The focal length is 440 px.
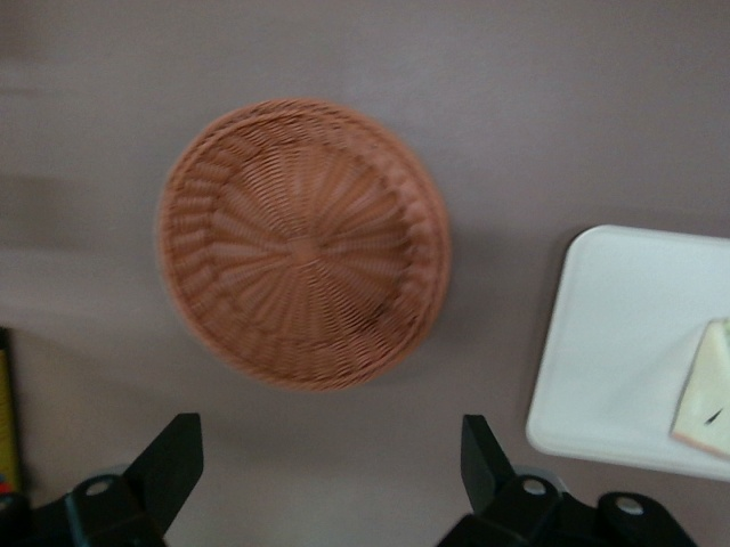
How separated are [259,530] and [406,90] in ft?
1.913

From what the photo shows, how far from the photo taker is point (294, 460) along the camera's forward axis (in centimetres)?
56.2

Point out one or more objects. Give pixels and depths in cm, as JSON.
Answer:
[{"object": "tray", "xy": [622, 342], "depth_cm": 47.2}, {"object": "sandwich", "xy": [704, 390], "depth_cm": 47.6}]

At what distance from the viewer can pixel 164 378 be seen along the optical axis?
55.0cm

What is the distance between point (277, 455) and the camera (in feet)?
1.844

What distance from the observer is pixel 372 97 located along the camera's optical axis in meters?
0.435

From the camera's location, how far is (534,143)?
1.411 feet

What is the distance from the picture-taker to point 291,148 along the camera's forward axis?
448 mm

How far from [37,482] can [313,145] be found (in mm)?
612

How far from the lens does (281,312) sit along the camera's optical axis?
498 mm

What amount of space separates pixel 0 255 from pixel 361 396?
1.523 feet

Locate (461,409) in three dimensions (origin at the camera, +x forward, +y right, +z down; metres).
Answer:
(0.516, 0.109, 0.152)

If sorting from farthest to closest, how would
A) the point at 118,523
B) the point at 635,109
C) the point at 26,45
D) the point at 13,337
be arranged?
the point at 13,337 → the point at 26,45 → the point at 635,109 → the point at 118,523

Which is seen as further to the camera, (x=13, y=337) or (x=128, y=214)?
(x=13, y=337)

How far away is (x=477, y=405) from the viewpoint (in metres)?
0.512

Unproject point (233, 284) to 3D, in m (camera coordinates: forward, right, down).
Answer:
(0.495, -0.151, 0.005)

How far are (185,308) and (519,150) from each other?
1.236ft

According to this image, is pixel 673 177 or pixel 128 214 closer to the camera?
pixel 673 177
